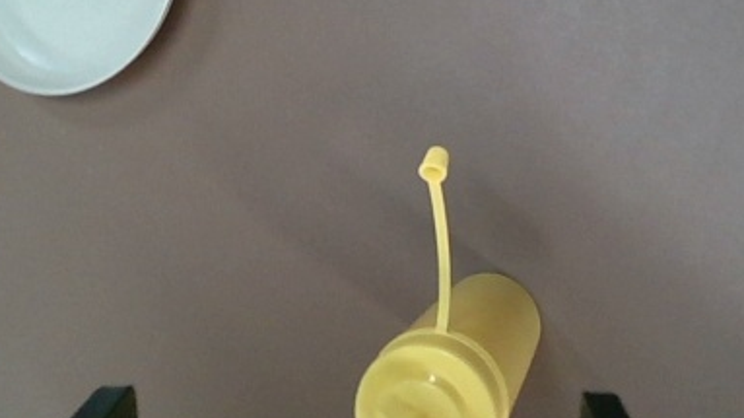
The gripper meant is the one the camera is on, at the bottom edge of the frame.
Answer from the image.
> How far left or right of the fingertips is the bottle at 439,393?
right 2.2 centimeters
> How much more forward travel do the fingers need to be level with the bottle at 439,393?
~12.9 centimeters
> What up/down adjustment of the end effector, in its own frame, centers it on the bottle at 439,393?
down 5.9 centimeters
